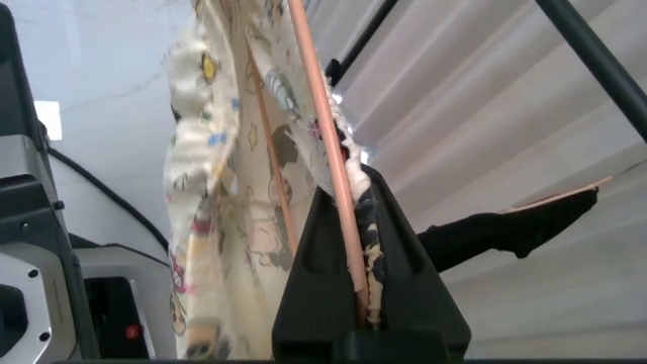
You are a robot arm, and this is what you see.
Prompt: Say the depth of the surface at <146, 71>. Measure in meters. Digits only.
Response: 1.380

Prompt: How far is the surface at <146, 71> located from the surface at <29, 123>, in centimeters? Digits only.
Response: 115.9

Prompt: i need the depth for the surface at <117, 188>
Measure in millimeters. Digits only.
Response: 1134

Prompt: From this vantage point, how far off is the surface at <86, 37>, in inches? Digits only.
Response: 52.0

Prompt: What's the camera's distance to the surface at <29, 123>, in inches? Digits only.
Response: 14.6

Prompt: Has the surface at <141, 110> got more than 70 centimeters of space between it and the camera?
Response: Yes

